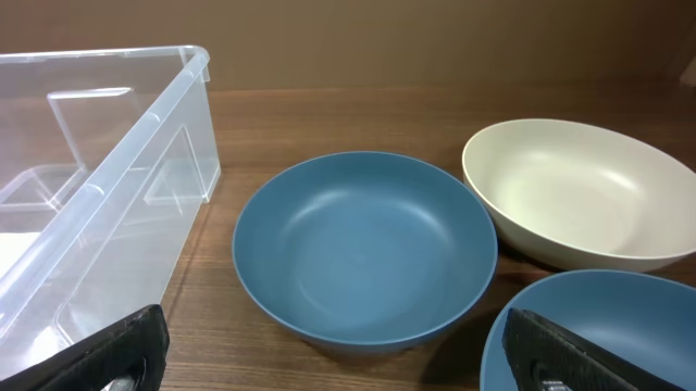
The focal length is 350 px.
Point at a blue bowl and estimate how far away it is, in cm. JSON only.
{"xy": [365, 246], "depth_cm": 31.4}
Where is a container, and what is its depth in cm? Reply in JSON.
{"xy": [110, 163], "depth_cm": 20.1}
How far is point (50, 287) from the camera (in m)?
0.164
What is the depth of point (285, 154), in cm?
43.6
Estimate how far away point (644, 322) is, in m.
0.236
